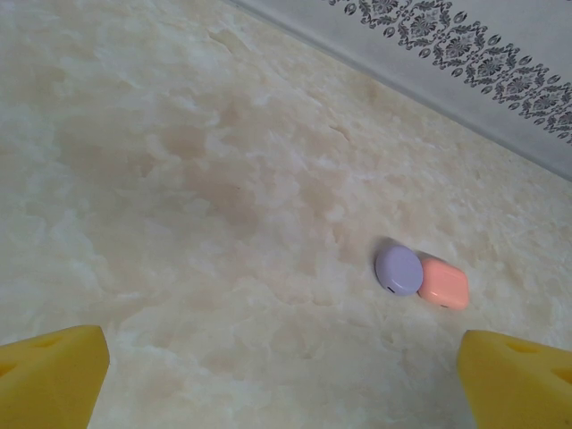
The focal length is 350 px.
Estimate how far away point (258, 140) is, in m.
0.337
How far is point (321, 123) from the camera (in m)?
0.384
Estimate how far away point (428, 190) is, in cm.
42.2
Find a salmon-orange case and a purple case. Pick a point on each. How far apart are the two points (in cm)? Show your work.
Salmon-orange case: pixel (444, 282), depth ≈ 34.3 cm
Purple case: pixel (399, 271), depth ≈ 32.5 cm
Difference in the image plane ≈ 5.3 cm
Depth difference = 34.3 − 32.5 = 1.8 cm
Distance = √(difference in the image plane² + depth difference²) = √(5.3² + 1.8²) = 5.6 cm
